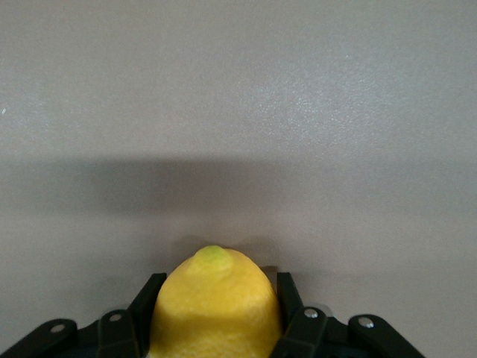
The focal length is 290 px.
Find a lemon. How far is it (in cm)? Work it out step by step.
Pixel: (218, 309)
Opposite edges: (156, 301), (277, 301)
Size in the image = 277 − 156 = 121 px
True size ≈ 5.3 cm
Distance from the camera = focal length × true size / size in the image = 290 × 5.3 / 121 = 12.7 cm
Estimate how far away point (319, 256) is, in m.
0.162
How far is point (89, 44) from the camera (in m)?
0.149
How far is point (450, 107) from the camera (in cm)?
15.1
